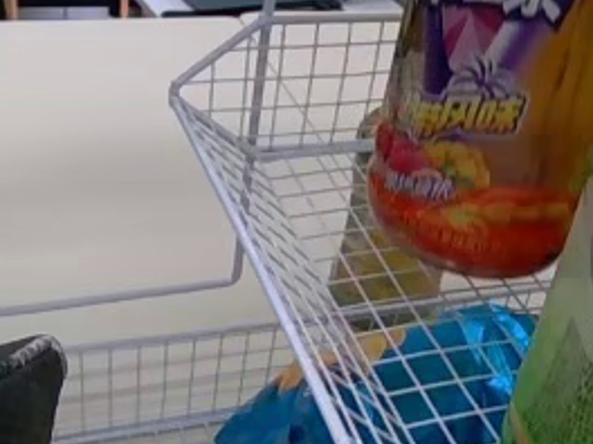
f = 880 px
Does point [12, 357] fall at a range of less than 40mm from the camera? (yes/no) No
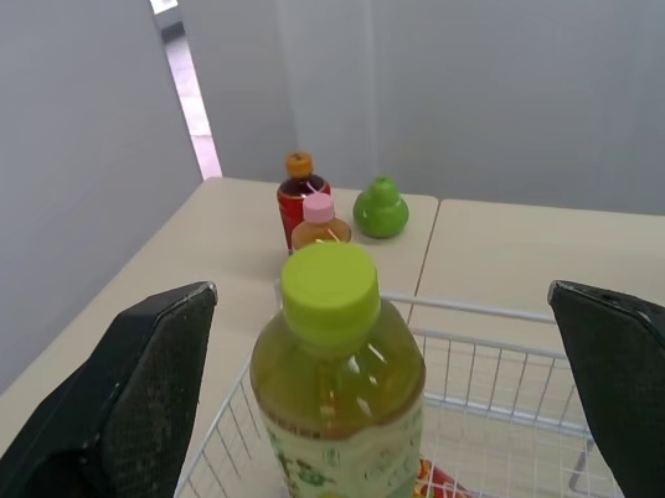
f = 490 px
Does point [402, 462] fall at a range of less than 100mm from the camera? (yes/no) No
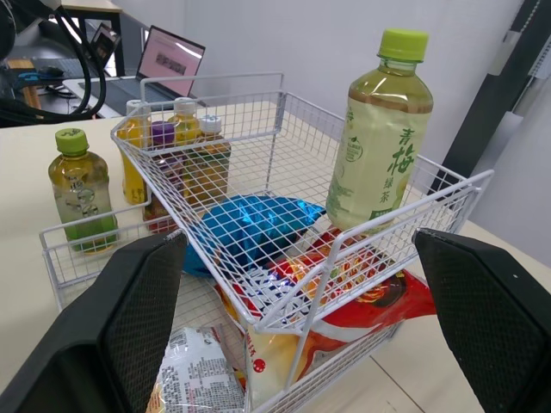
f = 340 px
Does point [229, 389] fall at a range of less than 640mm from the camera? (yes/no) Yes
